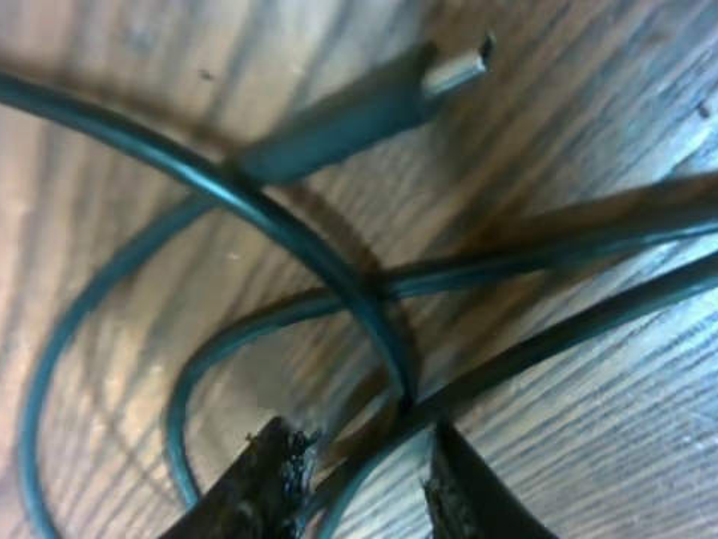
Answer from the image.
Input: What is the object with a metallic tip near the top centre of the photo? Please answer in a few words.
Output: A dark cable connector
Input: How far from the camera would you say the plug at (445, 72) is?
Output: It's 6.1 cm away.
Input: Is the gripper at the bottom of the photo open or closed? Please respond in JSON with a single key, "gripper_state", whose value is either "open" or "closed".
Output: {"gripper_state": "open"}
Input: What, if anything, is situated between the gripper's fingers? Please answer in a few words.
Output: A dark cable
